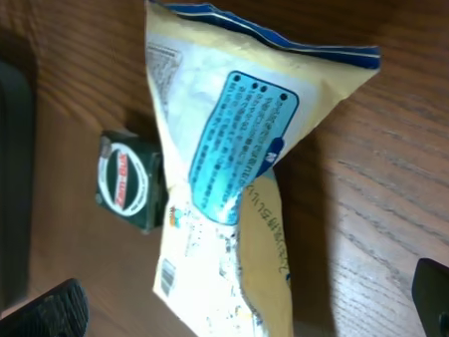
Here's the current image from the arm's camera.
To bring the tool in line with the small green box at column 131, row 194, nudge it left.
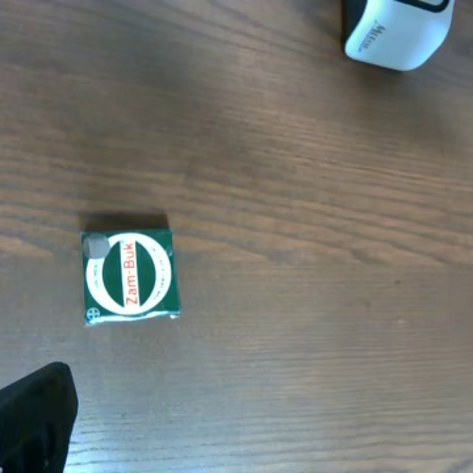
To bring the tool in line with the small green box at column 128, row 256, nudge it left.
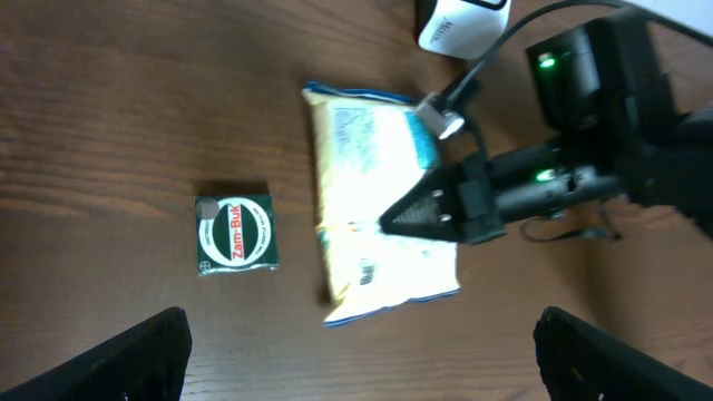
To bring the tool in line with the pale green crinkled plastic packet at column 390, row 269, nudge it right.
